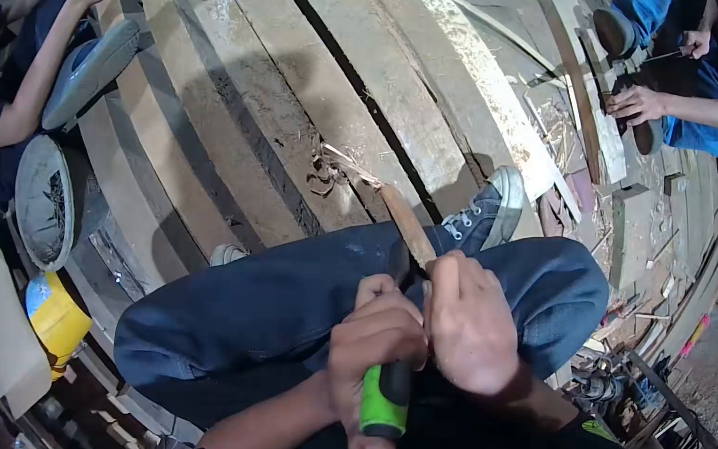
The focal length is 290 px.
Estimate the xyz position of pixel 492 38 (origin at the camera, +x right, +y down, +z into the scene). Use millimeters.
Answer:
(268, -387, 458)

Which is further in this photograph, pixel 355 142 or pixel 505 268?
pixel 355 142

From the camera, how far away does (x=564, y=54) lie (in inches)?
17.53

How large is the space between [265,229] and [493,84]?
0.476 meters

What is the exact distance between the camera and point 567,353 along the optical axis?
0.730ft

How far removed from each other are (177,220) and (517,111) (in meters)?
0.721

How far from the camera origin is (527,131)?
18.90 inches

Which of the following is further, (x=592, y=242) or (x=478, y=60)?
(x=592, y=242)

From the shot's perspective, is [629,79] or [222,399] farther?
[629,79]

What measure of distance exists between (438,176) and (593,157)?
1.468 ft

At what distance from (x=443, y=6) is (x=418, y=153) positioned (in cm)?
31.5

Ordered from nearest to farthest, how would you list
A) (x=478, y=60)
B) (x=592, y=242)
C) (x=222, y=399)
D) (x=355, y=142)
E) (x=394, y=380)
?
(x=394, y=380) → (x=222, y=399) → (x=355, y=142) → (x=478, y=60) → (x=592, y=242)

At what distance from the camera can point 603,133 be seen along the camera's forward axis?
1.495 feet

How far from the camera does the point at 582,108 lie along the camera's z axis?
468mm

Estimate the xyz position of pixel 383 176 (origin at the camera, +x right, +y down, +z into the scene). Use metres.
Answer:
(0.035, -0.069, 0.414)

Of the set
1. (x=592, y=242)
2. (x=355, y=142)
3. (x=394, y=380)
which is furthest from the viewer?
(x=592, y=242)

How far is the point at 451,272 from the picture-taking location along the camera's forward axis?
0.222 m

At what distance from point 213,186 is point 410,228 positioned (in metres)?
0.349

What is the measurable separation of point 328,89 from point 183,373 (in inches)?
15.60

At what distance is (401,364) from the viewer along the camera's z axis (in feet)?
0.564

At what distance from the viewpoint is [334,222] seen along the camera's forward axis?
439 mm

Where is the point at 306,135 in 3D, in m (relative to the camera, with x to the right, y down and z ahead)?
(-0.076, -0.128, 0.402)

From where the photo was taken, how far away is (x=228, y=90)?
1.345ft
